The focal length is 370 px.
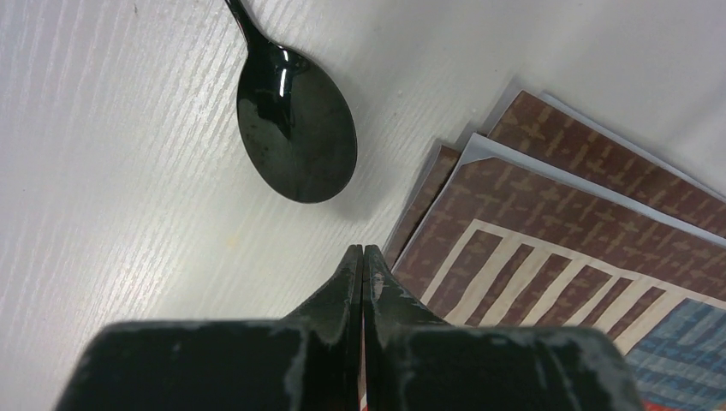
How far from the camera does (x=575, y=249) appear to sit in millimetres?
176

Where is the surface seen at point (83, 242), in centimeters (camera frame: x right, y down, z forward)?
(-12.2, 1.5, 15.6)

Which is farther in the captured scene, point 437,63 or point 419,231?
point 419,231

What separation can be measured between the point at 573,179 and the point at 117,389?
16.8cm

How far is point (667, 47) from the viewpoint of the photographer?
0.136 meters

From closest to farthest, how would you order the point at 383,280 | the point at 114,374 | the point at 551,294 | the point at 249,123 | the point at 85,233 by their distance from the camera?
the point at 114,374
the point at 383,280
the point at 249,123
the point at 85,233
the point at 551,294

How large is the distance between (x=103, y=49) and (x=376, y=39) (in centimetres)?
9.1

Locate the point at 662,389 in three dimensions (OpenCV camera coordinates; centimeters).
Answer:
(19.2, 11.9, 24.0)

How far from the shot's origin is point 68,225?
152mm

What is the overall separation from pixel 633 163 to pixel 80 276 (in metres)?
0.248

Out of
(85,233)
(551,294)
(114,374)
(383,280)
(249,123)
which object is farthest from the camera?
(551,294)

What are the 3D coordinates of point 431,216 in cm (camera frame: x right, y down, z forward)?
(2.7, 0.4, 16.0)

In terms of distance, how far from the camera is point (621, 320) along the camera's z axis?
205mm

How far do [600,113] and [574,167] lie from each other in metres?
0.023

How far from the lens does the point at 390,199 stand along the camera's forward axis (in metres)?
0.158

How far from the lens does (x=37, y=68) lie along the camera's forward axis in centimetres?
12.3

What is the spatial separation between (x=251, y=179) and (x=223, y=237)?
1.24 inches

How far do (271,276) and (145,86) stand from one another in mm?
93

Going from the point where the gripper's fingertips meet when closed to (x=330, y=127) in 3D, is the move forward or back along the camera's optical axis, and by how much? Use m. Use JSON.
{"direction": "back", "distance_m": 0.022}

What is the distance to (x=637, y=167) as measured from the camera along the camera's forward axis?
15.7 cm

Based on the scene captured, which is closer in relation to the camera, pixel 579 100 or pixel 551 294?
pixel 579 100

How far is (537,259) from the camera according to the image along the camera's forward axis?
0.177 meters

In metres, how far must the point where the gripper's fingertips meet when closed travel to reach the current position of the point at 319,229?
0.025

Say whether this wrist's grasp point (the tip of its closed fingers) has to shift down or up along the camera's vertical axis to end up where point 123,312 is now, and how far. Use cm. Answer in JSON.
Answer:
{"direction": "down", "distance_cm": 3.3}

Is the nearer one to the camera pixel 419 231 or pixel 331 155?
pixel 331 155

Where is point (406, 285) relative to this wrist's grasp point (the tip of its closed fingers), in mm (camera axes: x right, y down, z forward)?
(20, 20, 31)

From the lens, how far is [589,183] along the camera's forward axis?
0.158m
